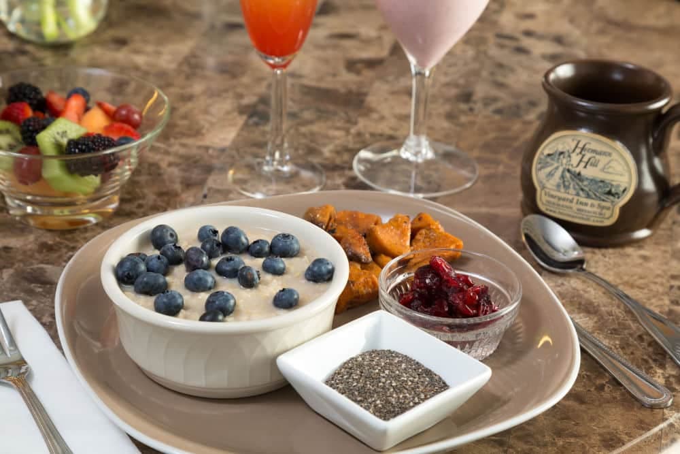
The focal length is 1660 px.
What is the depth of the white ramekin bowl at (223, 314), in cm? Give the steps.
Endpoints: (100, 273), (349, 273)
True size ≈ 14.2 cm
Size in pixels = 349 - 100 = 249 px
Distance = focal length * true size / size in pixels = 1660 * 14.2 / 249 = 94.7 cm
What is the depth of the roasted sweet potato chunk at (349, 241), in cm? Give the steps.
Endpoints: (339, 225), (367, 263)
True size ≈ 3.0 cm
Size in pixels = sqrt((367 - 339)^2 + (263 - 225)^2) = 47 px
Distance = focal length * true size / size in pixels = 1660 * 3.0 / 47 = 106.0 cm
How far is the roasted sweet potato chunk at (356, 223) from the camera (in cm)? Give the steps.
Endpoints: (335, 215), (381, 223)
True size ≈ 3.0 cm
Size in pixels = sqrt((381 - 335)^2 + (223 - 215)^2) = 47 px
Distance = focal length * true size / size in pixels = 1660 * 3.0 / 47 = 106.0 cm
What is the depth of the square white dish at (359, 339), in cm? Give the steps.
Endpoints: (276, 361), (491, 375)
True size ≈ 12.3 cm
Size in pixels = sqrt((491 - 276)^2 + (375 - 361)^2) = 215 px
Distance = focal length * true size / size in pixels = 1660 * 12.3 / 215 = 95.0 cm
